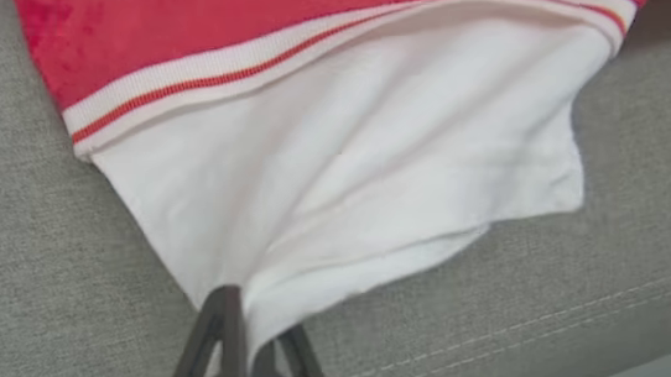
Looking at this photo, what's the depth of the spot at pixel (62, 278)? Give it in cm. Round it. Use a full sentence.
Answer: Looking through the camera, the spot at pixel (62, 278) is about 17 centimeters away.
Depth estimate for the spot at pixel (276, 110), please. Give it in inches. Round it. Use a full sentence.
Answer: The z-distance from the camera to the spot at pixel (276, 110) is 7 inches.
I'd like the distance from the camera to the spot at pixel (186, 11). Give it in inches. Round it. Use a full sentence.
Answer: The spot at pixel (186, 11) has a depth from the camera of 7 inches.
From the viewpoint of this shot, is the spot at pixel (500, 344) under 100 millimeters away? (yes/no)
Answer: No
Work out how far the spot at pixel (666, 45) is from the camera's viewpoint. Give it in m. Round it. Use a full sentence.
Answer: The spot at pixel (666, 45) appears at a camera distance of 0.27 meters.
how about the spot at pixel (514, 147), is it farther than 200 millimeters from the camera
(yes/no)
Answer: No
